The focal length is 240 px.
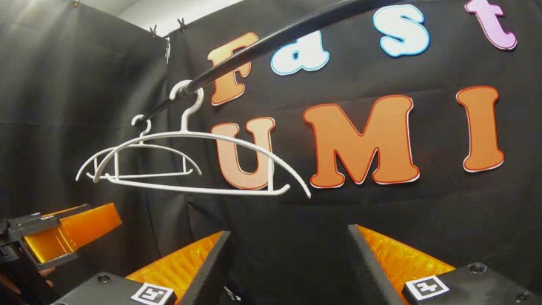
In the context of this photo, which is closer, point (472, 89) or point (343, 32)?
point (472, 89)

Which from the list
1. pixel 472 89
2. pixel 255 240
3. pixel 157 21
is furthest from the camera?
pixel 157 21

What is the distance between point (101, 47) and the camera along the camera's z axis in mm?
828

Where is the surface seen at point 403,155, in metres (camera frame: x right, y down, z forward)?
(0.425, 0.018, 0.679)

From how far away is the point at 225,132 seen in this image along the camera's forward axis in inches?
40.04

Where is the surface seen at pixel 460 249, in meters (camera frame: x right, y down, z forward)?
(0.652, 0.417, 0.575)

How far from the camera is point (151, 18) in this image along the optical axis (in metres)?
1.633

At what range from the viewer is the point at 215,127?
3.428ft

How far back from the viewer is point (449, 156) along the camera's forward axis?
60.3 centimetres

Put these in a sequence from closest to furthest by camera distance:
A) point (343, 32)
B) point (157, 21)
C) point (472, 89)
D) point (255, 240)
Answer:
point (472, 89) < point (343, 32) < point (255, 240) < point (157, 21)

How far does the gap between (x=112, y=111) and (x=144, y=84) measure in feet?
0.848

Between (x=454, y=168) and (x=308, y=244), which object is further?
(x=308, y=244)

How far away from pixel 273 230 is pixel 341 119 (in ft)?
1.822

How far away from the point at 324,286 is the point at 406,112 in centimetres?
81.6

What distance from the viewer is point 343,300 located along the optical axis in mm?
775

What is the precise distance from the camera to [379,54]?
2.284 feet

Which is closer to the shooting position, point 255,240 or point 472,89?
point 472,89

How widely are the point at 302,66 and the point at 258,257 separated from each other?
91.9 cm

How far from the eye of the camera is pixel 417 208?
659 millimetres

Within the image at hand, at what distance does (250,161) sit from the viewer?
981mm

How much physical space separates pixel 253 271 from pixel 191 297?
1059mm

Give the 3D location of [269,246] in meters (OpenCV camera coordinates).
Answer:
(-0.012, 0.451, 0.928)

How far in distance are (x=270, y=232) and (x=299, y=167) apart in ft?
1.096
